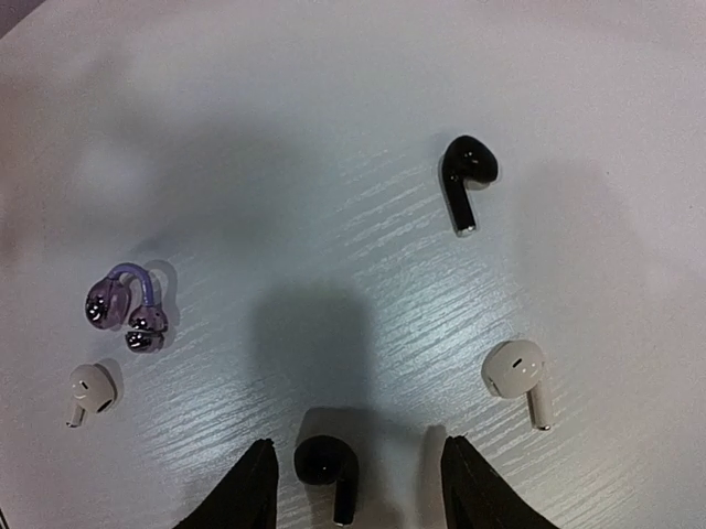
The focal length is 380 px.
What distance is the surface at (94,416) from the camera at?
roughly 11.4 cm
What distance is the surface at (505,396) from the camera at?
roughly 10.1 cm
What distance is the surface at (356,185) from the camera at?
roughly 12.5 cm
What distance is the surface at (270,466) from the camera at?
roughly 8.7 cm
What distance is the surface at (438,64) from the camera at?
roughly 13.4 cm
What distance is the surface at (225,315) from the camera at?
roughly 11.9 cm
